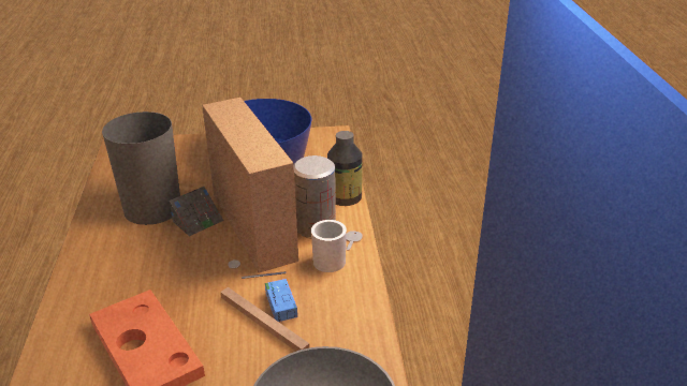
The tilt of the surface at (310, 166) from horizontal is 0°.
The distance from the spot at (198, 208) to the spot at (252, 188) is 223 millimeters.
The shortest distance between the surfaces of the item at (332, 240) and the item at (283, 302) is 62 millimeters.
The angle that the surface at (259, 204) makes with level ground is 90°.
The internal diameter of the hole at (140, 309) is 22 millimeters.
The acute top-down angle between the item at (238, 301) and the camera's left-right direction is 43°.
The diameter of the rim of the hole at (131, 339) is 39 millimeters.
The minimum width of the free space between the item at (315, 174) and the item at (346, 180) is 42 millimeters.
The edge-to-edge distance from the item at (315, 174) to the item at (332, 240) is 32 millimeters.
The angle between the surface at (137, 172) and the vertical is 2°.
